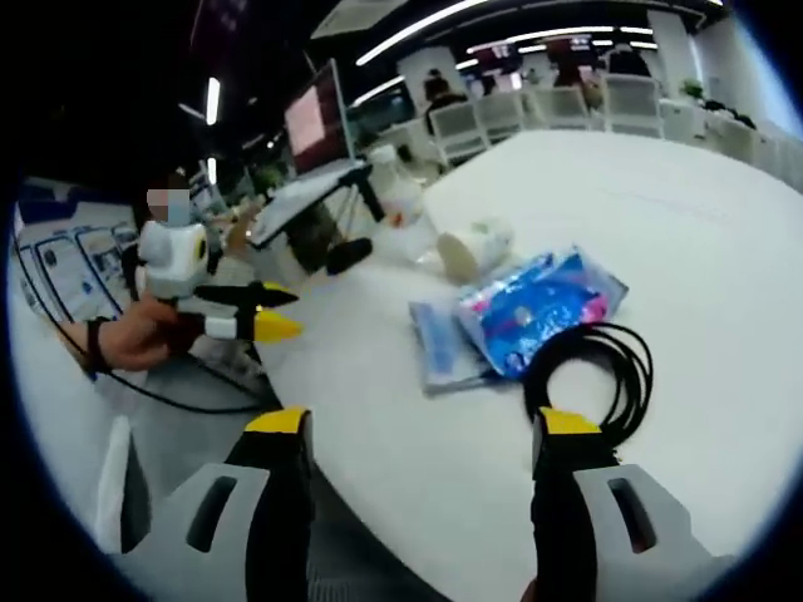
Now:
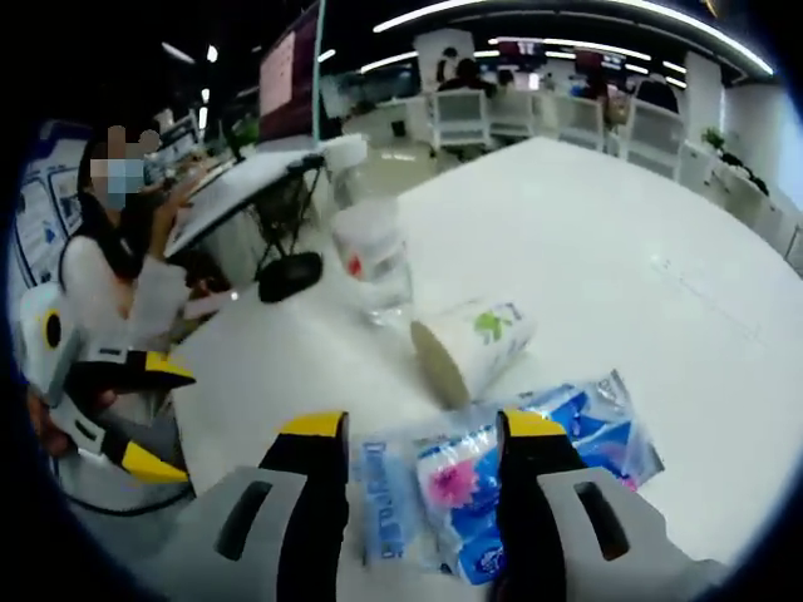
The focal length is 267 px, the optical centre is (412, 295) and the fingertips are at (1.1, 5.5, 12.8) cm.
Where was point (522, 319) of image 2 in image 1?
[501, 224]
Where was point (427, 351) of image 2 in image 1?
[450, 254]
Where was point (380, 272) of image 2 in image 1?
[415, 219]
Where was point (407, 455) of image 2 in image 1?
[446, 308]
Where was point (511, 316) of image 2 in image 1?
[494, 224]
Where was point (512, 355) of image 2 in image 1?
[501, 249]
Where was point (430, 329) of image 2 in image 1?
[451, 233]
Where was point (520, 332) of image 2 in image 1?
[502, 233]
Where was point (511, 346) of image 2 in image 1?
[496, 238]
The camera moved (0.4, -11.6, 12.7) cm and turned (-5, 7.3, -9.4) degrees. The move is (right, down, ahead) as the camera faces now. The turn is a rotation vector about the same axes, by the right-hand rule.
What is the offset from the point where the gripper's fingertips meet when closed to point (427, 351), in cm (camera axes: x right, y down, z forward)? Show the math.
Same point in image 1: (450, 254)
Lens distortion: small
Corrected for the turn = (450, 254) rotated by (5, -7.3, 9.4) degrees = (424, 235)
Disparity in y = 235 - 351 = -116 px
Pixels from centre = 235 - 295 = -60 px
Depth = (focal length * move down - pixels from centre * move ahead) / disparity = (267 * (-11.6) - (-60) * 12.7) / (-116) = (-3097.2 - (-762)) / (-116) = -2335.2 / (-116) = 20.1 cm
Right of the camera ≈ 1.1 cm
Down from the camera ≈ 4.4 cm
Offset = (right, down, depth) - fingertips = (1.1, 4.4, 20.1) - (1.1, 5.5, 12.8) = (0.0, -1.1, 7.3) cm
If I closed now, would that point be between the fingertips? no
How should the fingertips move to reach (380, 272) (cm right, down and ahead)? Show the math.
Same point in image 1: (415, 219)
Lens distortion: small
Corrected for the turn = (415, 219) rotated by (5, -7.3, 9.4) degrees = (395, 192)
Disparity in y = 192 - 272 = -80 px
Pixels from centre = 192 - 295 = -103 px
Depth = (focal length * move down - pixels from centre * move ahead) / disparity = (267 * (-11.6) - (-103) * 12.7) / (-80) = (-3097.2 - (-1308.1)) / (-80) = -1789.1 / (-80) = 22.4 cm
Right of the camera = (x - centre x) * depth / focal length = (380 - 412) * 22.4 / 267 = -2.7 cm
Down from the camera = (y - centre y) * depth / focal length = (272 - 295) * 22.4 / 267 = -1.9 cm
Offset = (right, down, depth) - fingertips = (-2.7, -1.9, 22.4) - (1.1, 5.5, 12.8) = (-3.8, -7.4, 9.6) cm
If I closed now, would that point be between the fingertips? no
